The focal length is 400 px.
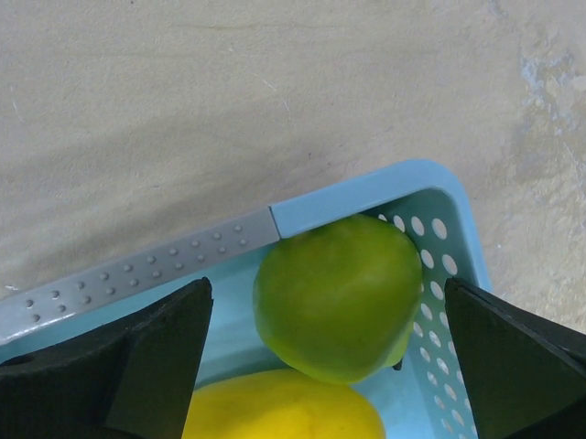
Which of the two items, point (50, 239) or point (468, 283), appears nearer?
point (468, 283)

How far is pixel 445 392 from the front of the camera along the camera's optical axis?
0.195 meters

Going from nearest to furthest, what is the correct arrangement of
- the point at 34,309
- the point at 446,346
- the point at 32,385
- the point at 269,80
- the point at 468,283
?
the point at 32,385, the point at 34,309, the point at 468,283, the point at 446,346, the point at 269,80

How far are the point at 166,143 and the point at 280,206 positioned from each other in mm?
97

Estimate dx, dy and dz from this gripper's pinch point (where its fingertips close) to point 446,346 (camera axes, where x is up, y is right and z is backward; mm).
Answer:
(-30, 57, -28)

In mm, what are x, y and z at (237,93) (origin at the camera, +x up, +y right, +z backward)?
(62, -26, -199)

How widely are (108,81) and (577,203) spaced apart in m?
0.281

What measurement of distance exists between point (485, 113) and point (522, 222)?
72 mm

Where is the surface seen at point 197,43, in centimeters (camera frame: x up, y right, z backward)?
(8.4, -4.5, -19.4)

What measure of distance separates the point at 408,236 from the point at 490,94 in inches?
4.80

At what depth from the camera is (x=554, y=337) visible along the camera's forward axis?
0.084 m

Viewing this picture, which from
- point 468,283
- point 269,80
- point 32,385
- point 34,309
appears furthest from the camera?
point 269,80

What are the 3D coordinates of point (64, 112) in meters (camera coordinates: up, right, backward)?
(0.047, -0.099, -0.184)

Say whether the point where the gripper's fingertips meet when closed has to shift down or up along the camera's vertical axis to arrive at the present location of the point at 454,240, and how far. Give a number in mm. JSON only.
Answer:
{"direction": "up", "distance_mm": 20}

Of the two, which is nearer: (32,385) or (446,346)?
(32,385)

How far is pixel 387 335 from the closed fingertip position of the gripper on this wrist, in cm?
2.9

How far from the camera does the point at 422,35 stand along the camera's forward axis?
21.7cm

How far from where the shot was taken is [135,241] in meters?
0.192

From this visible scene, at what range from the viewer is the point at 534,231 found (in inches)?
9.38

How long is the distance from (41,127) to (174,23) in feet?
0.246

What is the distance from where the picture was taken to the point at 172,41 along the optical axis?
19.2 cm

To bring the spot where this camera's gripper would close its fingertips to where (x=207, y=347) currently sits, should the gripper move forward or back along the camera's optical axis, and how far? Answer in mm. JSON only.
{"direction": "forward", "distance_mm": 53}

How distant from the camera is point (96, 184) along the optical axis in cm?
18.8

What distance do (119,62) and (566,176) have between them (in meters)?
0.265

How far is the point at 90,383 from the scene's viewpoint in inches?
3.12

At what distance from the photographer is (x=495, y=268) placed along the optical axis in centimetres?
23.4

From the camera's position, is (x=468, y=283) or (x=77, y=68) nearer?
(x=468, y=283)
